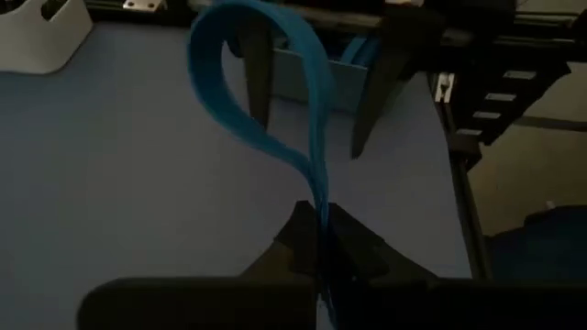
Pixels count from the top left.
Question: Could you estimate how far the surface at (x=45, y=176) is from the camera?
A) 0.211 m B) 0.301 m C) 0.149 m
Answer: B

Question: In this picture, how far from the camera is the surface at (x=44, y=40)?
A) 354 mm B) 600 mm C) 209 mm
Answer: A

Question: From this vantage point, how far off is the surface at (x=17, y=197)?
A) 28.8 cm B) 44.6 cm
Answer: A

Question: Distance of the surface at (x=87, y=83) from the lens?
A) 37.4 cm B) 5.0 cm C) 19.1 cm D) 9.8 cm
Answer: A

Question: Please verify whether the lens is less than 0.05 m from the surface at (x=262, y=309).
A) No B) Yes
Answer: B

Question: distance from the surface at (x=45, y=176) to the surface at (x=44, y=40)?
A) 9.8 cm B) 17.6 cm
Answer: B

